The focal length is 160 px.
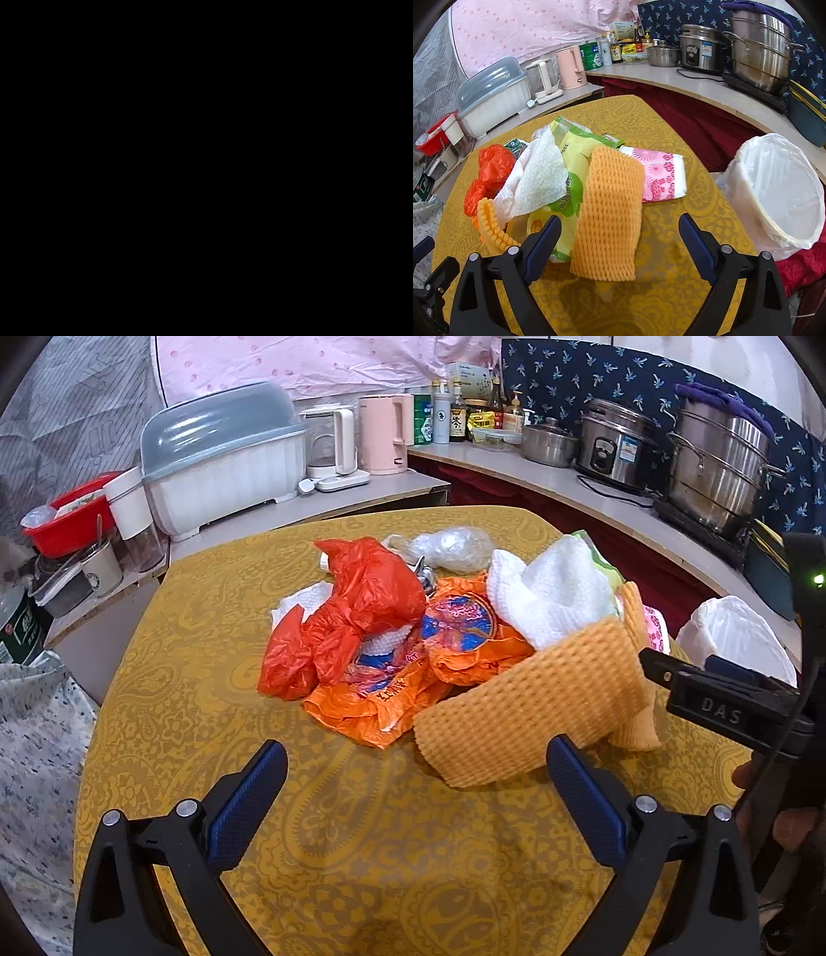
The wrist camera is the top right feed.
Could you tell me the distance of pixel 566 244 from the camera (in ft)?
0.440

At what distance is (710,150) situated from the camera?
0.577 metres

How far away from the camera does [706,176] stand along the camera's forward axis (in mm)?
217

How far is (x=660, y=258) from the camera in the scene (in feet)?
0.501

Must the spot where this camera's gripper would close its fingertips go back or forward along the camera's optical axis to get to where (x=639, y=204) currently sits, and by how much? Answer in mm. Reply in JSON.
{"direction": "forward", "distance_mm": 38}

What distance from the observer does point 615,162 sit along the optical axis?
0.154 meters

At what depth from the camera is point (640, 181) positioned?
0.174 metres

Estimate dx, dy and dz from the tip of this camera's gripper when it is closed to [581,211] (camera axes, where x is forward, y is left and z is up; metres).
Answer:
(0.005, 0.035, 0.003)

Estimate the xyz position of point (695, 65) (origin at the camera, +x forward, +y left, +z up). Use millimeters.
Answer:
(564, -352, 510)

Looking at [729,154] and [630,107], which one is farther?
[729,154]

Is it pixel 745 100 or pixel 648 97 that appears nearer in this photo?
pixel 745 100

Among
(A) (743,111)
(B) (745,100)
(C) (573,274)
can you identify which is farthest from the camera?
(B) (745,100)

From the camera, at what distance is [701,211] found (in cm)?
18.1

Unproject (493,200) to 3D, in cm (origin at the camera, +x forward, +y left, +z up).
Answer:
(9.7, 10.3, -2.2)

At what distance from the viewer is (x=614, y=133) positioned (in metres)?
0.326

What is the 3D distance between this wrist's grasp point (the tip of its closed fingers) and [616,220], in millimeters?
16

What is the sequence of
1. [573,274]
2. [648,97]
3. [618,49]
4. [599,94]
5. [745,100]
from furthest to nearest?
[618,49] → [599,94] → [648,97] → [745,100] → [573,274]

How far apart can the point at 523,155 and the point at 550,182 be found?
0.252ft

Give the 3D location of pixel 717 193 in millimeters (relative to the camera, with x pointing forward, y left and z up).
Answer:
(195, -136, -27)

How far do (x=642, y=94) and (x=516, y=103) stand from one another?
1.929 feet

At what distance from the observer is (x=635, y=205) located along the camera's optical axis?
0.161 m

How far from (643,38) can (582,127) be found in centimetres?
113.0

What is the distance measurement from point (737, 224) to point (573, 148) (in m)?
0.217

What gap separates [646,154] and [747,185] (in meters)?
0.158

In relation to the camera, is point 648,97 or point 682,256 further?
point 648,97

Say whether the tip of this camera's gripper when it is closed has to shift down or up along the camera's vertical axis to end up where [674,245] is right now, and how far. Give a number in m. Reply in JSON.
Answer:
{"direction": "down", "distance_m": 0.044}

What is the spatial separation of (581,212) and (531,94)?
78.8 cm
